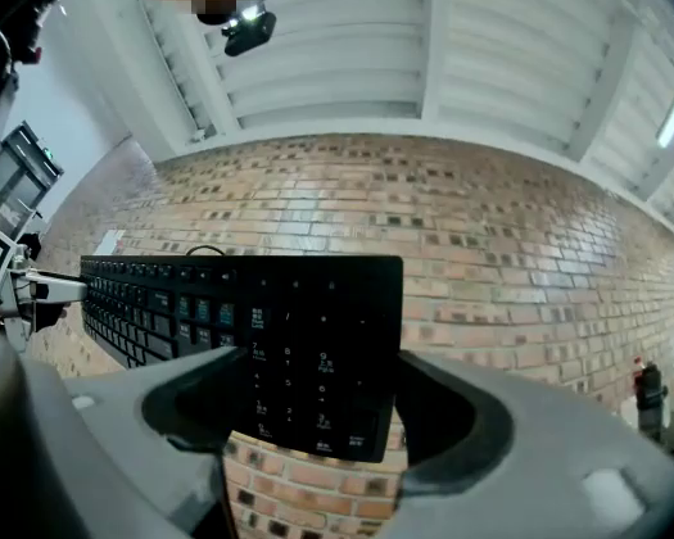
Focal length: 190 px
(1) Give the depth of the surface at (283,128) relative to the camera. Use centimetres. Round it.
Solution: Around 109 centimetres.
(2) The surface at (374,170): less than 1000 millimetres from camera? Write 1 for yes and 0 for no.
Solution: 1
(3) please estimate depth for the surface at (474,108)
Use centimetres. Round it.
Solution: Depth: 102 centimetres.
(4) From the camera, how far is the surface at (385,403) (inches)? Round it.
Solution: It's roughly 4 inches from the lens.
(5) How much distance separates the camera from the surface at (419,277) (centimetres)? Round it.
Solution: Maybe 54 centimetres.
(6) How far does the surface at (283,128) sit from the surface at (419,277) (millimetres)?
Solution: About 1267 millimetres.
